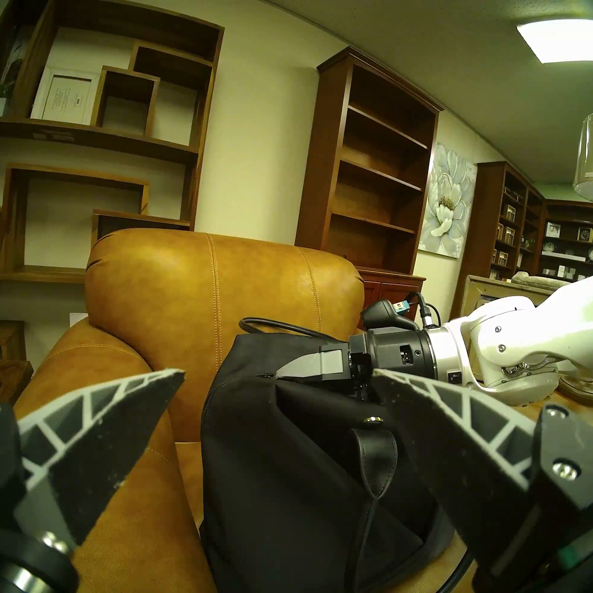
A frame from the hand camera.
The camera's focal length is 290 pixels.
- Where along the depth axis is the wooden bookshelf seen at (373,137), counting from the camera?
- 201.3 cm
